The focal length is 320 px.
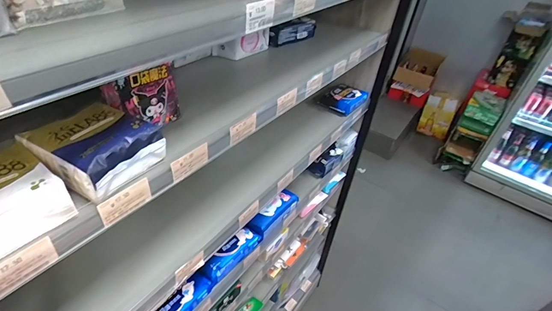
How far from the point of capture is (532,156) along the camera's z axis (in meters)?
2.129

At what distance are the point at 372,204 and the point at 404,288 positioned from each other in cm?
63.4

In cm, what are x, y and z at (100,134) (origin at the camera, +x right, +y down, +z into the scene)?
(-17.9, -2.2, 32.8)

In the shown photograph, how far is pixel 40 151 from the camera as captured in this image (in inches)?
12.40

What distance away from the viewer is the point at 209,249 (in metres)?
0.522

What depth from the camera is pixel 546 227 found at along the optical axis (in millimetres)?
2022

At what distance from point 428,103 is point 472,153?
595 mm

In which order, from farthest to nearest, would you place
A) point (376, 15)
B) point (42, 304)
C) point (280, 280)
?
point (280, 280)
point (376, 15)
point (42, 304)

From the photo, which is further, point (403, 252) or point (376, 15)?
point (403, 252)

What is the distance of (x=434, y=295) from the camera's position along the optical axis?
2237mm

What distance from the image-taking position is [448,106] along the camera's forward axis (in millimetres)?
2612

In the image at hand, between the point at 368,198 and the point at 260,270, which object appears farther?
the point at 368,198

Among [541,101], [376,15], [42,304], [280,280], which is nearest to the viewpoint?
[42,304]

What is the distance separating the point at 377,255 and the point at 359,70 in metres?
1.786

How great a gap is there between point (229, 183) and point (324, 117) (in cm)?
36.1

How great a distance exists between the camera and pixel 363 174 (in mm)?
2253

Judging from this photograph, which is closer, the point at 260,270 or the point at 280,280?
the point at 260,270

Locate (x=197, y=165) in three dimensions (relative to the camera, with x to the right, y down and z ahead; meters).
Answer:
(-0.097, 0.013, 0.401)

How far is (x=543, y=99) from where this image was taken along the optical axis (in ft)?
6.718

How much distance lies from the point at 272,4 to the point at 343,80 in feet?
2.083

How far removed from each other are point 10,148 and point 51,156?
0.153 ft

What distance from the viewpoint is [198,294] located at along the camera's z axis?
60.9cm

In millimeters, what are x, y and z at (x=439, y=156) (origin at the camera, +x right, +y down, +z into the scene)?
(1202, 11, 2367)
